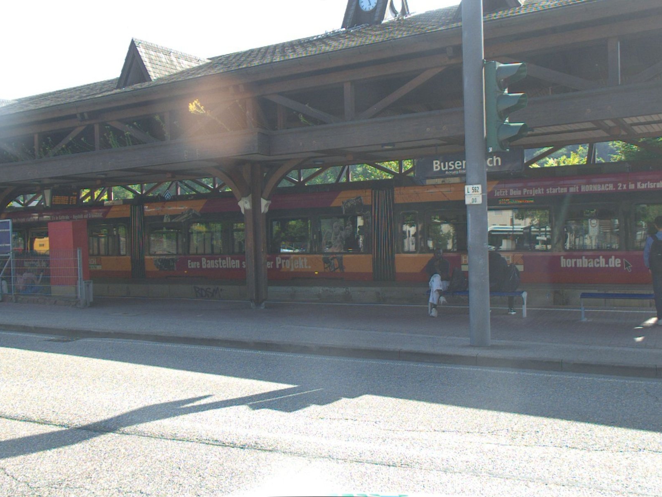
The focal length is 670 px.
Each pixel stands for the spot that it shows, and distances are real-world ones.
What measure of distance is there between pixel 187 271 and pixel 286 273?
465 cm

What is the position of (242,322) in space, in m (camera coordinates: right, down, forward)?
(-1.66, 1.31, 12.51)

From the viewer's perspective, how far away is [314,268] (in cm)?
2320

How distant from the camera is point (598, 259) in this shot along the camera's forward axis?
61.6 feet

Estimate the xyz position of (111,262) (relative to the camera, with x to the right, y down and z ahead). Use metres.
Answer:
(-9.31, 0.56, 28.14)

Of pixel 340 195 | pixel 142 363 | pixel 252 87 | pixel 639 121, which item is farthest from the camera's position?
pixel 340 195

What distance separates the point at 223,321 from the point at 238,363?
12.6ft

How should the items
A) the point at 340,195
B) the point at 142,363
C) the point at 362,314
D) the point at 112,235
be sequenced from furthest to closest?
the point at 112,235, the point at 340,195, the point at 362,314, the point at 142,363

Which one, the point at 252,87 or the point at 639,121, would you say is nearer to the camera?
the point at 639,121

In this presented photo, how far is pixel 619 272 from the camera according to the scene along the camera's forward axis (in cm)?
1853

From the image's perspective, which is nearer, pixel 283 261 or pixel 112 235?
pixel 283 261

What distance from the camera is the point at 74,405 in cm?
654

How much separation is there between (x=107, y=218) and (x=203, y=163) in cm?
1616

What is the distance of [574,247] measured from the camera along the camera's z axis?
62.4ft

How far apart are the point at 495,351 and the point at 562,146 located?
18.6ft

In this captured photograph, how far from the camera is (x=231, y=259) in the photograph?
24.9 m

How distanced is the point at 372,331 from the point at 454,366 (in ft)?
8.78

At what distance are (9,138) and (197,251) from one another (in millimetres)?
9988

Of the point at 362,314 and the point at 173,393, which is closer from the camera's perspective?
the point at 173,393

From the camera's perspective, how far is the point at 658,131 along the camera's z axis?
11837 millimetres

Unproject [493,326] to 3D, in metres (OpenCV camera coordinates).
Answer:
(2.72, 1.25, 11.21)

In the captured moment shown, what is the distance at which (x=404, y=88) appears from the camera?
1291 cm

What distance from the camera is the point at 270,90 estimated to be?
14393 mm
